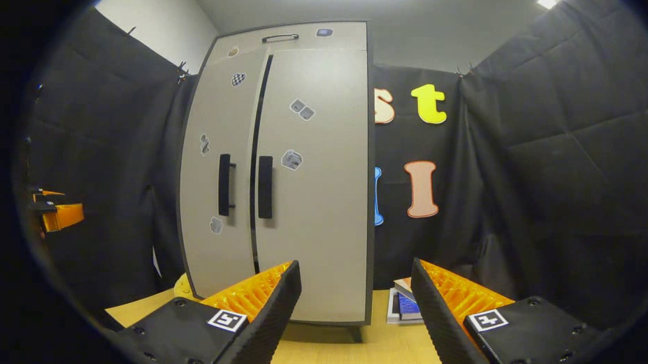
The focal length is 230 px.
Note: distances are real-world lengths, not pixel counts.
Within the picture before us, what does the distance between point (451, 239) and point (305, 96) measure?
3.297 ft

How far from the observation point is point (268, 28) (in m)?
0.572

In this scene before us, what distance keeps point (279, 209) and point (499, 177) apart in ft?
2.901

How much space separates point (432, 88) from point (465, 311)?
1.312 metres

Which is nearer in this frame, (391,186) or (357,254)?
(357,254)

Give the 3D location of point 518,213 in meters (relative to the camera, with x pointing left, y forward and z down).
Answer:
(-0.733, 0.610, 0.154)

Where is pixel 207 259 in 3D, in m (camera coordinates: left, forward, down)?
(0.306, 0.490, 0.226)

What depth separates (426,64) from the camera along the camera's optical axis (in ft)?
3.569

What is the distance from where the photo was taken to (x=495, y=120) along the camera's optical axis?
72.3 cm

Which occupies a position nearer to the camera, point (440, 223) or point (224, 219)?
point (224, 219)

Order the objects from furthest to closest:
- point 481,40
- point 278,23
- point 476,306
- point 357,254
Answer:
point 481,40, point 278,23, point 357,254, point 476,306

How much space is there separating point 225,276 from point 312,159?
0.395 metres

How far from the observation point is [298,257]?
0.460 meters

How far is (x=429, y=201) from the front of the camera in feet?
3.268

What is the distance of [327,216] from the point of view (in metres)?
0.460

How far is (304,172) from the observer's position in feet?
1.510

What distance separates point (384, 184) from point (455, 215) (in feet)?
1.358

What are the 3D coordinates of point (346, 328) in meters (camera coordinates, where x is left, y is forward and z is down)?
(-0.047, 0.562, 0.524)

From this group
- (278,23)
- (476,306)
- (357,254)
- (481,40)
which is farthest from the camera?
(481,40)

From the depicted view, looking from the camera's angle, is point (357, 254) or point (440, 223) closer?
point (357, 254)

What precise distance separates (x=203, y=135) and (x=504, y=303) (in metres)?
0.630

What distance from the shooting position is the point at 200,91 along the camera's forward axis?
0.526 metres

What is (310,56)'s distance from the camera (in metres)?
0.480
